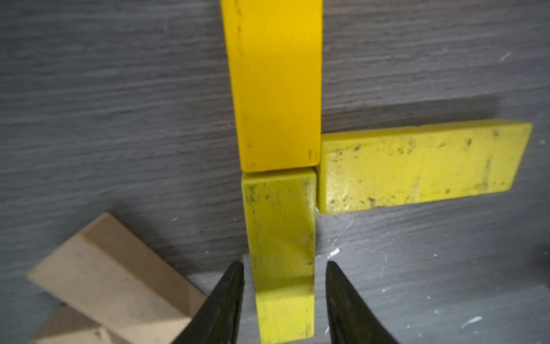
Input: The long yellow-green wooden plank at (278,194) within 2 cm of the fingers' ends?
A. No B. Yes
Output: A. No
